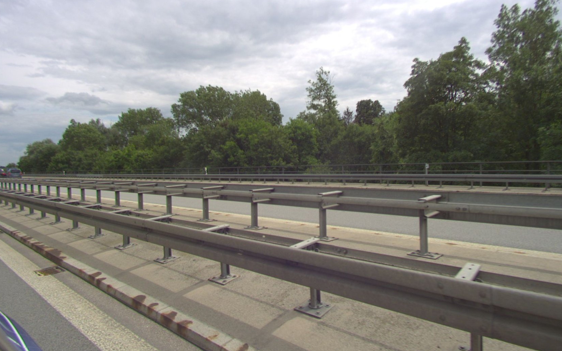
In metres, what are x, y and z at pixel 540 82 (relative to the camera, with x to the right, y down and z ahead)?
(16.71, -5.85, 21.44)

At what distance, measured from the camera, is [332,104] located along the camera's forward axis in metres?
71.4

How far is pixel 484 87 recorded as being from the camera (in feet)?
85.1

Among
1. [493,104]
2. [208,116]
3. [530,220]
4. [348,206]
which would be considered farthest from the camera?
[208,116]

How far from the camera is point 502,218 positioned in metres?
3.43

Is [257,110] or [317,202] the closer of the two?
[317,202]

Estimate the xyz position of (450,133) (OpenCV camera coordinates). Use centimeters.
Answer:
(1236, -297, 2451)

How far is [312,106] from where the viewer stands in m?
71.8

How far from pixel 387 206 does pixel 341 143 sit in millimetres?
39751

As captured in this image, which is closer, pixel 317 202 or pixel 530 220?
pixel 530 220

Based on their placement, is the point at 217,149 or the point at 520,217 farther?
the point at 217,149

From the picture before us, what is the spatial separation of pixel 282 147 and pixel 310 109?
31.9 metres

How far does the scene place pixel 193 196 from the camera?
22.9 feet

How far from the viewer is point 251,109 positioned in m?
73.2

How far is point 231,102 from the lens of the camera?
63528mm

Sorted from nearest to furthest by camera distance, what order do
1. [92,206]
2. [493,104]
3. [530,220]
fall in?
1. [530,220]
2. [92,206]
3. [493,104]

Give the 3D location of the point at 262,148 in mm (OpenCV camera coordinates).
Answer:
(-2559, -3639, 47418)

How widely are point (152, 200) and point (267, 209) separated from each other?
5.54 metres

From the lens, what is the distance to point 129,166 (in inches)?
2818

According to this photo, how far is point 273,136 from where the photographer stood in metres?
43.7

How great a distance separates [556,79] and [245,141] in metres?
35.4

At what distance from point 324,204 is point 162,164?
64713 millimetres

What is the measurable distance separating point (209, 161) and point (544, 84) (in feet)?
142
